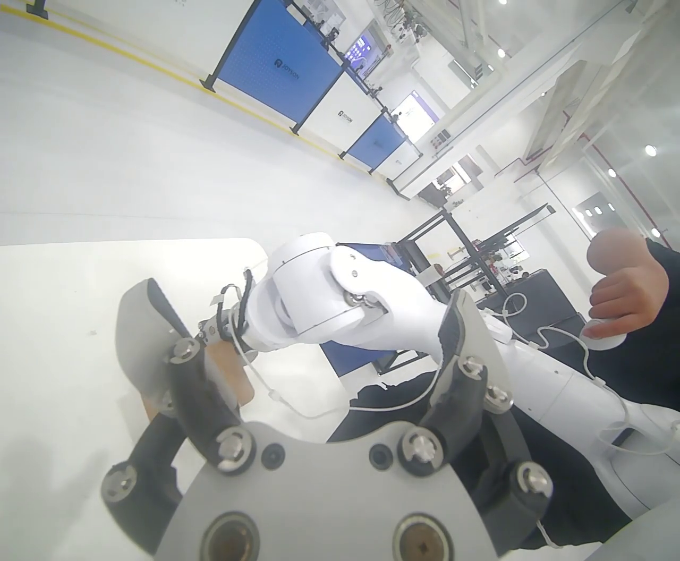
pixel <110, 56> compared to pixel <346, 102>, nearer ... pixel <110, 56>
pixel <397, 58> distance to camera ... 5.17 m
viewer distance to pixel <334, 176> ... 4.15 m
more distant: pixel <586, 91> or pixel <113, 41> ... pixel <586, 91>
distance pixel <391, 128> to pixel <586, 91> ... 3.79 m
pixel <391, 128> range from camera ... 4.74 m
